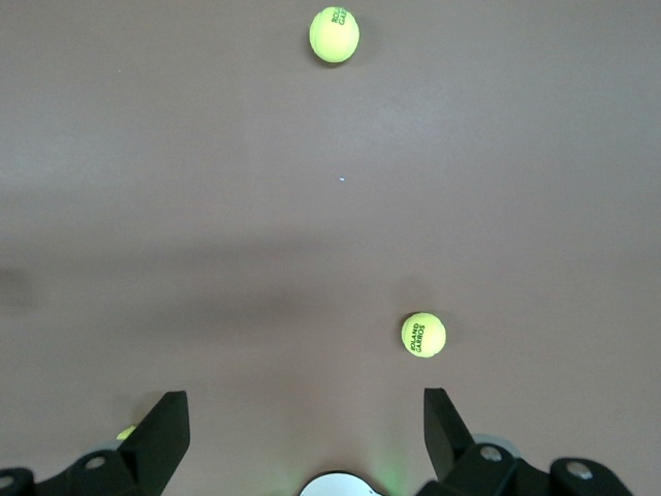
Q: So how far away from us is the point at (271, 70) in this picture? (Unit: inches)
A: 23.2
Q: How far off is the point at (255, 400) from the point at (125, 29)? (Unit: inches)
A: 24.3
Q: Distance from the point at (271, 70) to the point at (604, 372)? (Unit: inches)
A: 29.3
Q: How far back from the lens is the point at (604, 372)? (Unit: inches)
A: 27.0
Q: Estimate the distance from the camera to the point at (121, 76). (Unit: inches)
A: 23.2
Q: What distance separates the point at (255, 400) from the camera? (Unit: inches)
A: 27.3
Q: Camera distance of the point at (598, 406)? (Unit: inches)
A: 27.5
